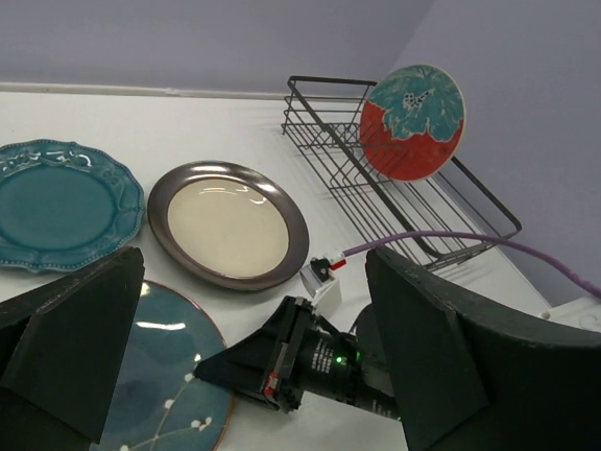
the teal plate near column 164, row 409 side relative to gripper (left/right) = left
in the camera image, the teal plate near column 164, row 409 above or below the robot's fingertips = below
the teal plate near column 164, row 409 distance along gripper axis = 10 mm
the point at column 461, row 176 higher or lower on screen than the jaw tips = higher
